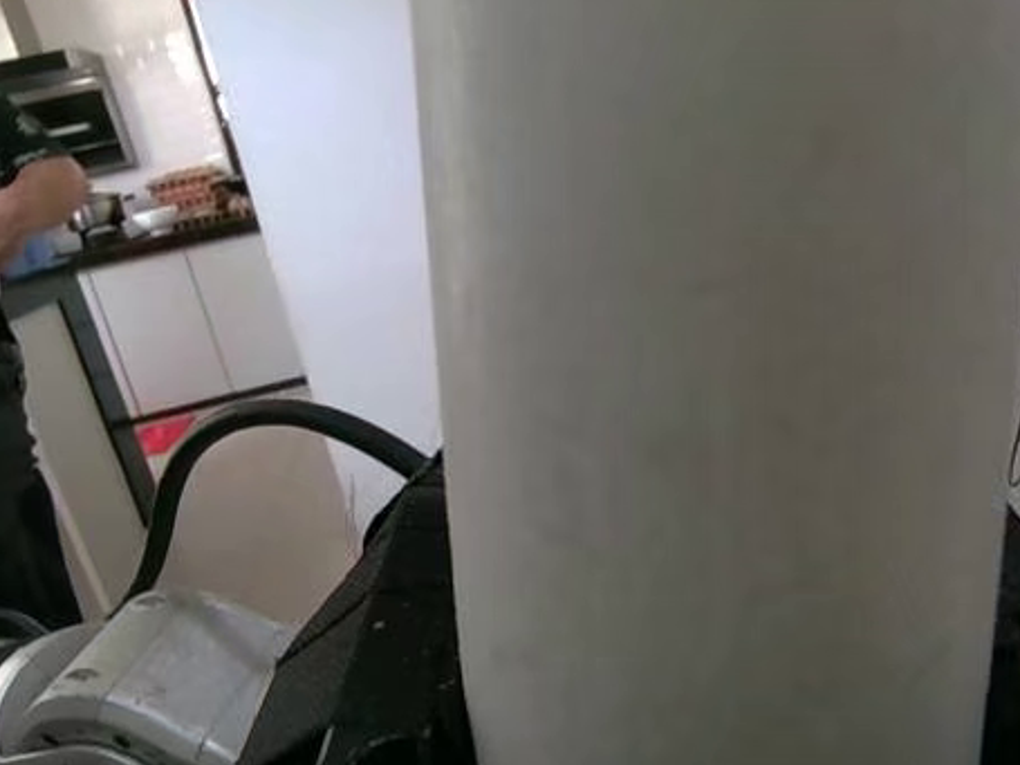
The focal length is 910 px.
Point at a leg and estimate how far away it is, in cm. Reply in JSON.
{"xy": [731, 348], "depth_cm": 5.4}
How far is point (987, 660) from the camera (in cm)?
6.1
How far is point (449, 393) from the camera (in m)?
0.060
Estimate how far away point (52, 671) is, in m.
0.230
